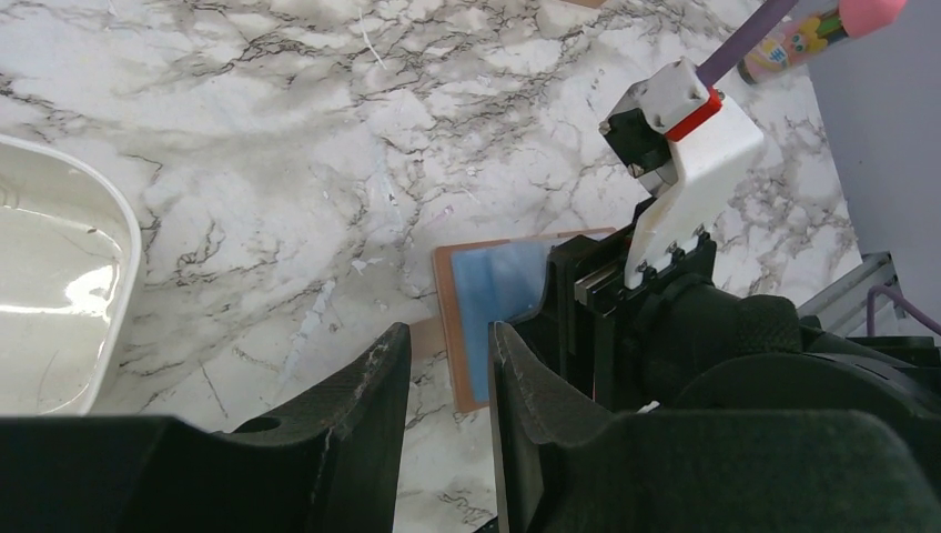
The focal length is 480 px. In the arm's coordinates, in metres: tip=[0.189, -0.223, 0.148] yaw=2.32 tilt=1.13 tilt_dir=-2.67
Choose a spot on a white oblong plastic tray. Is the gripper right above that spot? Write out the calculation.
White oblong plastic tray: at (70, 230)
Where the gripper would land: (335, 345)
Gap right in the image ≈ -0.120 m
Gap up in the image ≈ 0.049 m
Image right, in the arm's axes = (cos(yaw), sin(yaw)) = (cos(2.32), sin(2.32)) = (-0.681, 0.732)
Image up, in the arm's axes = (-sin(yaw), cos(yaw)) = (-0.732, -0.681)
Move = gap right · image right + gap up · image up = -0.120 · (-0.681, 0.732) + 0.049 · (-0.732, -0.681) = (0.046, -0.121) m
Target = tip + move = (0.189, -0.223) + (0.046, -0.121) = (0.235, -0.344) m
Length of the move = √(0.046² + (-0.121)²) = 0.129 m
Lined up (within 0.02 m)? 0.129 ≥ 0.02, so no
